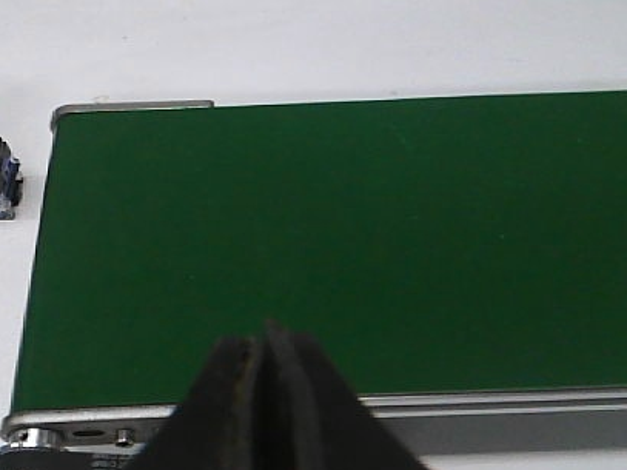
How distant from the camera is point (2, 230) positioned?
40.2 centimetres

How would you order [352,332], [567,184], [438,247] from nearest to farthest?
1. [352,332]
2. [438,247]
3. [567,184]

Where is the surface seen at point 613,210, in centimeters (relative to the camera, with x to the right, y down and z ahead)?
(13.0, -1.1, 34.2)

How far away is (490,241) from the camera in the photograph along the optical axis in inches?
13.00

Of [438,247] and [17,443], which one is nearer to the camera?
[17,443]

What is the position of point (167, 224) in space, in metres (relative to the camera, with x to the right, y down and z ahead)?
(-0.064, -0.005, 0.329)

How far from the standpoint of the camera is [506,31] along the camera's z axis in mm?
502

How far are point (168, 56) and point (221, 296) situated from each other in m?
0.225

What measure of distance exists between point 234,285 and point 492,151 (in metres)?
0.137

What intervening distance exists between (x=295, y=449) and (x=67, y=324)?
0.774 feet

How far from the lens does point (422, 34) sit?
0.498 metres

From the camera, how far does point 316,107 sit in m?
0.368

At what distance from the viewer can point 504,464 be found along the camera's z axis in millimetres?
346

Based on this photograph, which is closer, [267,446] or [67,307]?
[267,446]

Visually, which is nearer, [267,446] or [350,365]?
[267,446]

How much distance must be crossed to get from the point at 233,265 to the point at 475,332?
0.333 ft

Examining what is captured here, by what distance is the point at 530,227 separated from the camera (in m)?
0.335

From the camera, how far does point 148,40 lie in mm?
485

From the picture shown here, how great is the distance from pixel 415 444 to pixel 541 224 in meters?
0.110

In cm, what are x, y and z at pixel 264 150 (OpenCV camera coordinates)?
(-2.3, -4.0, 35.3)

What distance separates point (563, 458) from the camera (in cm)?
34.9

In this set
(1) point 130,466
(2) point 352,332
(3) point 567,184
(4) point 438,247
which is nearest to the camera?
(1) point 130,466

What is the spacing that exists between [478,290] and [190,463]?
0.828 ft
